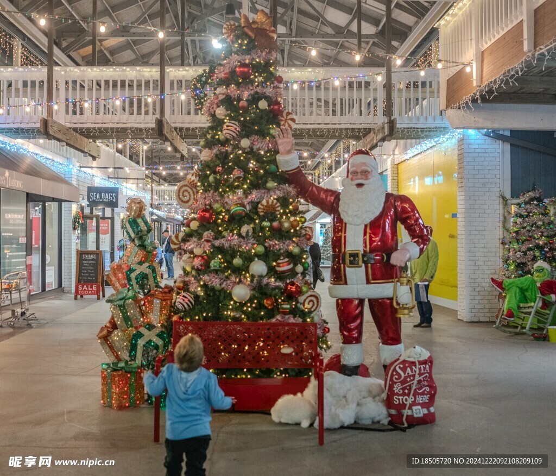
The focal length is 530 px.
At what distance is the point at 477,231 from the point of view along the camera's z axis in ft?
32.1

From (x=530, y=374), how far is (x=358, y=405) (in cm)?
273

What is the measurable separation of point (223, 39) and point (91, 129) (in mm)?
4853

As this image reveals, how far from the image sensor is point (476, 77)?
834 cm

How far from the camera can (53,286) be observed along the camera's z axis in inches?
619

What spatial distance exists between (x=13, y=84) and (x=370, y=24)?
30.0ft

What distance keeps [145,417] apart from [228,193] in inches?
84.6

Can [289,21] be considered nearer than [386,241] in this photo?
No

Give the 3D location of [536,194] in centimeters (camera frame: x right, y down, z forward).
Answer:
(445, -74, 905)

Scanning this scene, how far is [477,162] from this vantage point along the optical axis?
32.0ft

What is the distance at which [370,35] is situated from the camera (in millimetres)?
14141

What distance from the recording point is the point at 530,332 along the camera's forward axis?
827cm

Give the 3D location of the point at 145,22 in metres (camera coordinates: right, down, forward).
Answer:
(-4.16, -6.79, 16.56)

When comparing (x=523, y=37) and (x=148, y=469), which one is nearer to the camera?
(x=148, y=469)

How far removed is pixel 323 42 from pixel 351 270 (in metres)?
13.0

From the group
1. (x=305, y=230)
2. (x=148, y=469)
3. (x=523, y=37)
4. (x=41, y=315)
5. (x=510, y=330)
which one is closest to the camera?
(x=148, y=469)

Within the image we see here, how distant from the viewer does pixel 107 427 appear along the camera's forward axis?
4.28 meters

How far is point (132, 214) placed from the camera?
5109 mm

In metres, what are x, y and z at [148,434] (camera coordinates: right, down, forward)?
(-1.01, 1.54, 4.12)

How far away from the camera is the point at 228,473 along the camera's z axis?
3.41 m

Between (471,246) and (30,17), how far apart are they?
11.3 meters

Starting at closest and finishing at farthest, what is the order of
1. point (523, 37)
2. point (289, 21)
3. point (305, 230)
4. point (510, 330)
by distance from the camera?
point (305, 230), point (523, 37), point (510, 330), point (289, 21)

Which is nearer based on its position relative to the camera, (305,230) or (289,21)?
(305,230)
